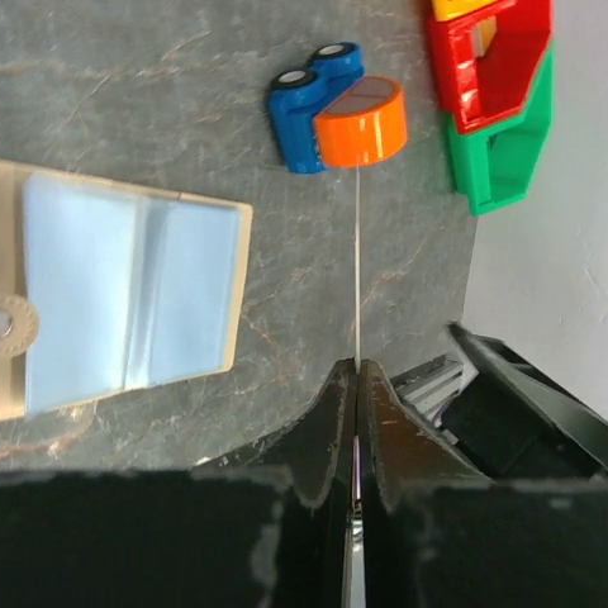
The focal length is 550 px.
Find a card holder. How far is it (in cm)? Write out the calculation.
Position in the image: (62, 342)
Edges: (63, 406), (104, 179)
Span in pixels = sqrt((104 - 63)^2 + (406 - 179)^2) = 231 px
True span ≈ 10.1 cm
Depth = focal length * true span / span in pixels = 550 * 10.1 / 231 = 24.0 cm
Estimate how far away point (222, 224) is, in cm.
30.5
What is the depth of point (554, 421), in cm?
27.8
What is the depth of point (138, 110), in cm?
25.7
